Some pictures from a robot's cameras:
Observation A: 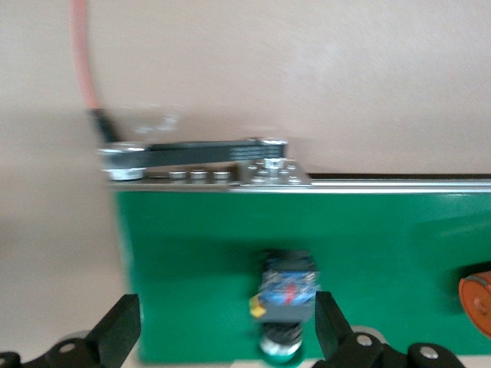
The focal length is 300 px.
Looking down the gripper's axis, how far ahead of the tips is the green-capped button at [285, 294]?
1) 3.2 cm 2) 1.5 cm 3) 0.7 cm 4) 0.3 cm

1

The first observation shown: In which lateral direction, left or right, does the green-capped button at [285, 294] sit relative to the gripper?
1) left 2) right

2

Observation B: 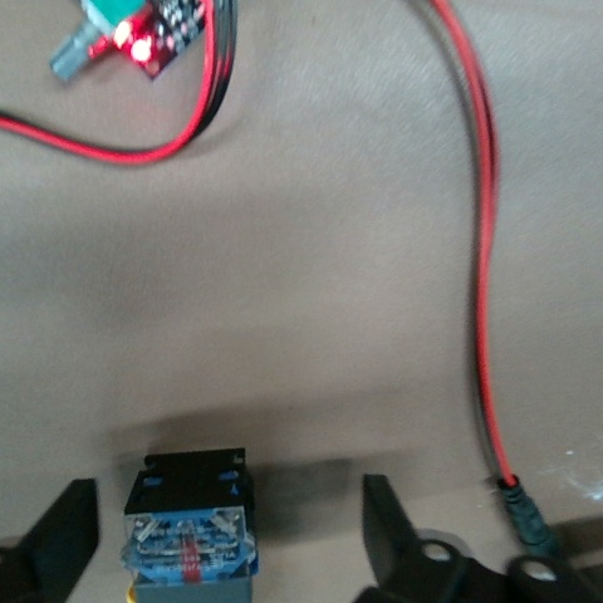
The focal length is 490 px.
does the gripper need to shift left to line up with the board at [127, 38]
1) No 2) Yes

2

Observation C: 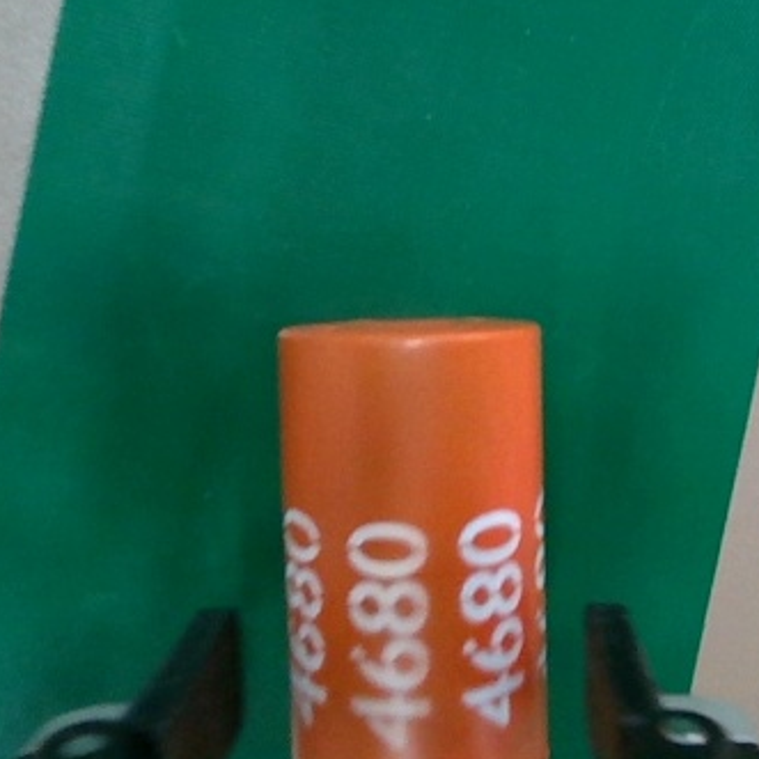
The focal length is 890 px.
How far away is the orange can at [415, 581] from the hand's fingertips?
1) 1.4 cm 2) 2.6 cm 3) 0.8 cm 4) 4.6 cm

4

